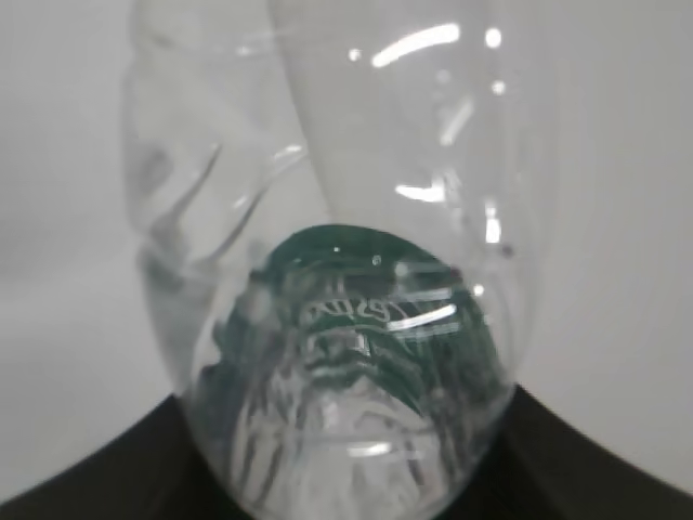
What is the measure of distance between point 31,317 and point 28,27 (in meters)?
0.138

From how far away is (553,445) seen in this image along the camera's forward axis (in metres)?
0.075

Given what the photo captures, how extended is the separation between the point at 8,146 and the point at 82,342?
0.299ft

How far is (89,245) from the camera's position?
10.06 inches

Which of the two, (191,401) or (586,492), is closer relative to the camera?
(586,492)

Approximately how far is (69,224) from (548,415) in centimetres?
23.3

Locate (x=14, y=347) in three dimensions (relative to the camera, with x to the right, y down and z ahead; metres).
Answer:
(-0.132, 0.042, 0.212)

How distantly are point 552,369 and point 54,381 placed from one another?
1.062ft

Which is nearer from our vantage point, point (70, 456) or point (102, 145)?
point (70, 456)

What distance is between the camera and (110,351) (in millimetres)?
251

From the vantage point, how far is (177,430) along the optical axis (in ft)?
0.262

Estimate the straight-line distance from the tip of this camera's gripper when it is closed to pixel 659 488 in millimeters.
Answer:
69

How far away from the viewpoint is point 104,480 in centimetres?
6.7

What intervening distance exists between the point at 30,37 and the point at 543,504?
288 millimetres

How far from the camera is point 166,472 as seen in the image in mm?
69

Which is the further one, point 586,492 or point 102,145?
point 102,145

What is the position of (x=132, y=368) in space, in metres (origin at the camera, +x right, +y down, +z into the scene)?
(-0.104, 0.062, 0.258)

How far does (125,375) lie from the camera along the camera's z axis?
0.832 feet

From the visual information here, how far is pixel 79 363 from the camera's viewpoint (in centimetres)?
23.5

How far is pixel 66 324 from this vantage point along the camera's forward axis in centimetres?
23.5

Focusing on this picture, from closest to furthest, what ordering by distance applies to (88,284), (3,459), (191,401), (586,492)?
(586,492) < (191,401) < (3,459) < (88,284)

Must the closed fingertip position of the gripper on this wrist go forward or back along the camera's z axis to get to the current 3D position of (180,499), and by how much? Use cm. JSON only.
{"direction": "back", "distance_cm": 5.3}

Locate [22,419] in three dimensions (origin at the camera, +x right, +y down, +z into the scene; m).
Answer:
(-0.126, 0.069, 0.207)

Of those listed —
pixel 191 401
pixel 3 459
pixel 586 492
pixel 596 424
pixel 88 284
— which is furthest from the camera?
pixel 596 424

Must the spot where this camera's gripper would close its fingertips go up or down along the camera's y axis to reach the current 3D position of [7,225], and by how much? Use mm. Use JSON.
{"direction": "up", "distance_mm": 32}

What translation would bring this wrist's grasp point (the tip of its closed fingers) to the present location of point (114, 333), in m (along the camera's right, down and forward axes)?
(-0.111, 0.019, 0.134)

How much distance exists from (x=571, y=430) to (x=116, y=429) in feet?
0.726
